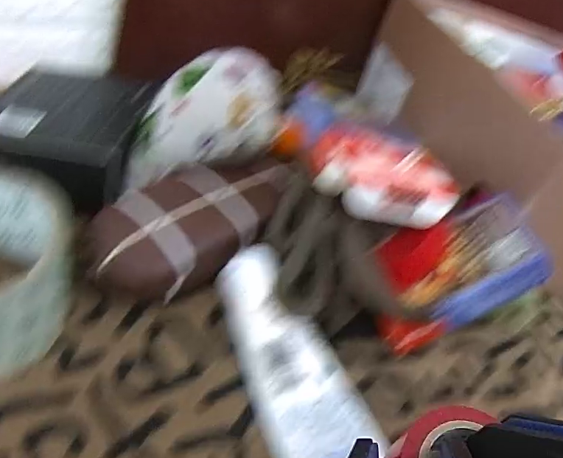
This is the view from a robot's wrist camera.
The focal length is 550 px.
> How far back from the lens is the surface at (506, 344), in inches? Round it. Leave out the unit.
12
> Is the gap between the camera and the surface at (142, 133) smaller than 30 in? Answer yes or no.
yes
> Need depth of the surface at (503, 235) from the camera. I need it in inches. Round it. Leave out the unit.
11
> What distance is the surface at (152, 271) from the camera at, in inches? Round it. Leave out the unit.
10
